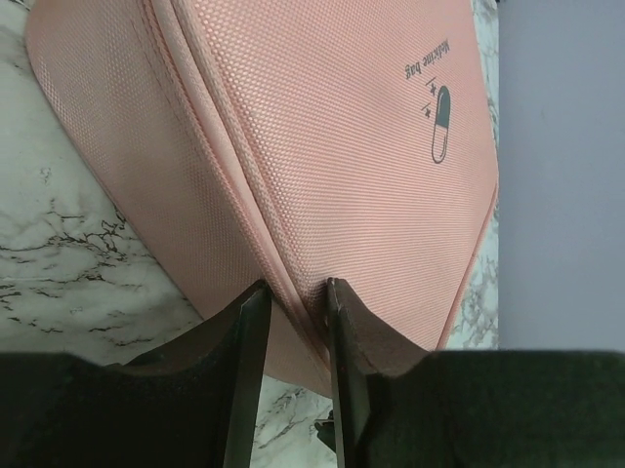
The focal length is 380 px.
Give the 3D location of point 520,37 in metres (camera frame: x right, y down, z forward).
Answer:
(0.420, -0.416, 0.781)

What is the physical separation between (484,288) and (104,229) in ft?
2.10

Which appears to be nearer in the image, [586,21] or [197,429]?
[197,429]

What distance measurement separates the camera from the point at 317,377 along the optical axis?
16.2 cm

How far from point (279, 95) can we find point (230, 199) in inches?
1.42

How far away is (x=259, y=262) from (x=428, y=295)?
0.11 m

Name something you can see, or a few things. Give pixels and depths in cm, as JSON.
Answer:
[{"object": "flat pink rounded-square case", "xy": [322, 127], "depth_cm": 13.3}]

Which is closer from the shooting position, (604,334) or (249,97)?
(249,97)

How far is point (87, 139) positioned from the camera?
146 mm

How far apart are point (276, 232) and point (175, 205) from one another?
46 millimetres

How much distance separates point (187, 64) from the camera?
10.1 centimetres

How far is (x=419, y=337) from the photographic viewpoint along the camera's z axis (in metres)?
0.19

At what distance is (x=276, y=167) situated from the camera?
4.68 inches

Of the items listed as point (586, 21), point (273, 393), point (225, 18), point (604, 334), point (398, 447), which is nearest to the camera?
point (398, 447)

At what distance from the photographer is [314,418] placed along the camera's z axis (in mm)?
280

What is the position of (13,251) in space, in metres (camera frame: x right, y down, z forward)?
(-0.110, 0.004, 0.138)

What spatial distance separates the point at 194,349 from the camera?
0.08 metres

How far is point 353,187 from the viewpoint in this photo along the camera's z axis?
0.15 metres
